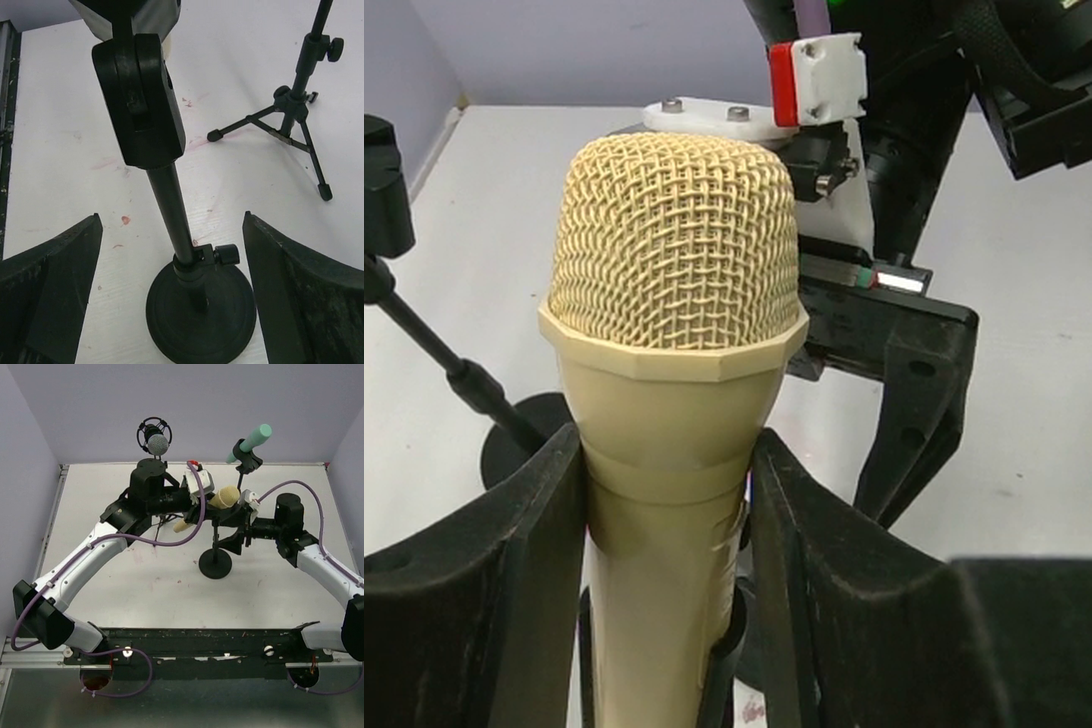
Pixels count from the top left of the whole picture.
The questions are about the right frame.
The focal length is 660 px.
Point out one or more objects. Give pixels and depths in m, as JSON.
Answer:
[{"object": "microphone", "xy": [673, 254], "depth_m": 0.103}]

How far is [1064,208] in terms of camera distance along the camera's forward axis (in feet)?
1.919

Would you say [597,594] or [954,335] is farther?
[954,335]

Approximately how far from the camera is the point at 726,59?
0.709 m

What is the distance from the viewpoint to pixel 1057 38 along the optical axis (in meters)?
0.216

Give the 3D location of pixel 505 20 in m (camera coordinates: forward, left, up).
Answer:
(0.714, 0.249, 0.383)

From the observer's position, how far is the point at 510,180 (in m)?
0.709

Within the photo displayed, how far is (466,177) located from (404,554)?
0.731 metres

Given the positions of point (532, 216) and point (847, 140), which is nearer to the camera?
point (847, 140)

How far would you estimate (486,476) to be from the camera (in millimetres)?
522

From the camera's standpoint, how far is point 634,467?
119 millimetres

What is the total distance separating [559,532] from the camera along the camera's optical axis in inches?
3.98

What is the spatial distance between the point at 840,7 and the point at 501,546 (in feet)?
0.588

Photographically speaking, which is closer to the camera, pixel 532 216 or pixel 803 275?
pixel 803 275

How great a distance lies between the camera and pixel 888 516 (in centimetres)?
24.3

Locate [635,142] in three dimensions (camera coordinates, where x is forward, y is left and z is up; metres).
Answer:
(0.106, 0.015, 0.036)

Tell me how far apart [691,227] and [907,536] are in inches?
16.25

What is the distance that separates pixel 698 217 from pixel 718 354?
22mm
